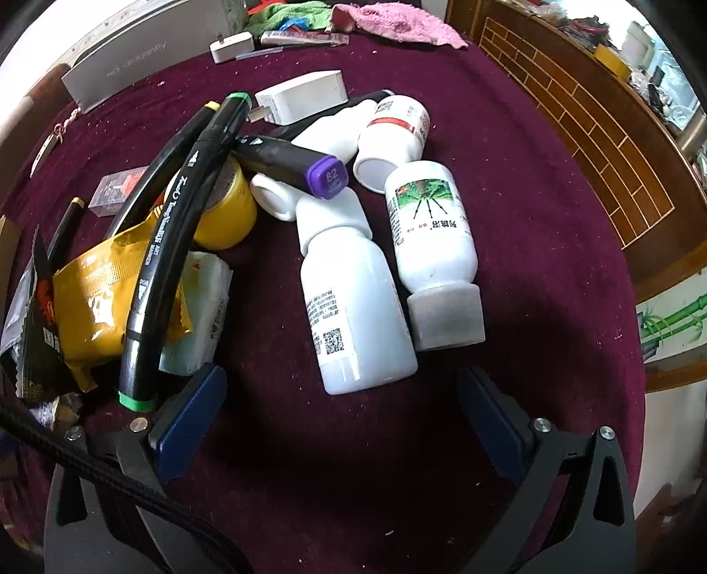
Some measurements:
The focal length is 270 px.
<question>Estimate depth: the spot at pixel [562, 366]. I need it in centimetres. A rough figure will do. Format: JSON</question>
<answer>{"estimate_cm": 10}</answer>
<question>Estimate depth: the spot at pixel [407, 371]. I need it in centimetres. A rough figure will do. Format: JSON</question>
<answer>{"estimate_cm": 8}</answer>
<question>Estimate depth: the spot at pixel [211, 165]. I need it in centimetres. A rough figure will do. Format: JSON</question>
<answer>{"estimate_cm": 9}</answer>
